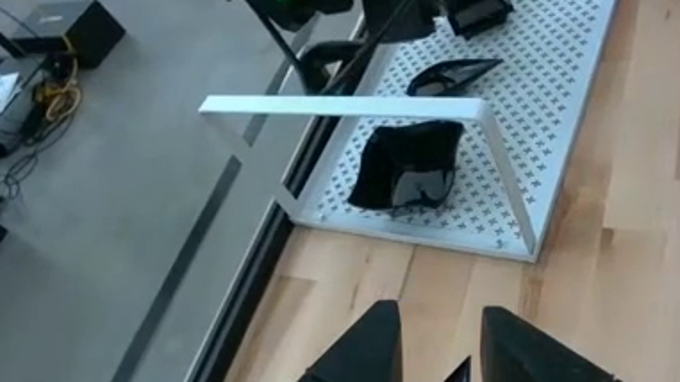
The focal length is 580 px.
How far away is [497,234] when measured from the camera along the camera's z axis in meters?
0.435

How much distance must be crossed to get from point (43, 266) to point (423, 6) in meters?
2.243

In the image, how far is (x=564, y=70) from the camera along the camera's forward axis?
50.2 cm

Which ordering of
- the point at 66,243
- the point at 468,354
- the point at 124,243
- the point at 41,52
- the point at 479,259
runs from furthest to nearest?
the point at 41,52
the point at 66,243
the point at 124,243
the point at 479,259
the point at 468,354

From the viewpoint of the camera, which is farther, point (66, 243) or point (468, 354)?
point (66, 243)

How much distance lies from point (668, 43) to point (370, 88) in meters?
0.283

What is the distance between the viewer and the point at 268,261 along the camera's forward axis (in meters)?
0.522

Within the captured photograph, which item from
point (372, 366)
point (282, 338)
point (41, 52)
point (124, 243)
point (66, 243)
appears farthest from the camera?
point (41, 52)

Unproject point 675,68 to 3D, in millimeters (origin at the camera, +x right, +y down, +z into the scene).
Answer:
(275, -101, 455)

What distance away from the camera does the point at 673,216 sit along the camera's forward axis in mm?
381

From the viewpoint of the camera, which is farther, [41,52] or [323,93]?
[41,52]

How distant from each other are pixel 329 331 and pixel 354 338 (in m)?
0.380

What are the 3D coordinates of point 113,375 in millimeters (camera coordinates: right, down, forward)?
(-682, 562, 1778)

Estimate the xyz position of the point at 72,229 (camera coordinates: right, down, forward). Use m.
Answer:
(-1.047, 0.156, 2.366)

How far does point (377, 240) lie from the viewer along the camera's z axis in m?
0.490

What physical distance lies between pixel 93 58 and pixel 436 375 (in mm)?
3150

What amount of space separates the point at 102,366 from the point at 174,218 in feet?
1.806

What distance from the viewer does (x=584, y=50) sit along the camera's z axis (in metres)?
0.504

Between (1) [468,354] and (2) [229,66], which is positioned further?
(2) [229,66]

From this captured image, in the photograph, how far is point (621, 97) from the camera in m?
0.462

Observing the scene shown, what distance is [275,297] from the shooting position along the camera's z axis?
503 mm

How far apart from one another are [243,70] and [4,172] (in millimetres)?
1293

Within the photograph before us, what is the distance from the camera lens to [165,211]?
2163mm
